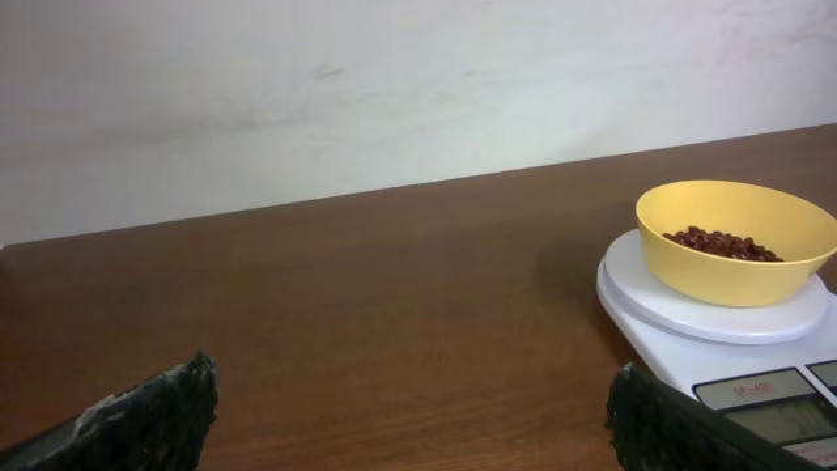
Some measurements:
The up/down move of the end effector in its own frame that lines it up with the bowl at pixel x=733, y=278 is 6.7cm down.
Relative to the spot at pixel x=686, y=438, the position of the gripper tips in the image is higher.
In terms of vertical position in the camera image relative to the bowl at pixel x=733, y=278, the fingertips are further down.
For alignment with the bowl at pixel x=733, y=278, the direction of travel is right.
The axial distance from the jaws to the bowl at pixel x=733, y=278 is 15.5cm.
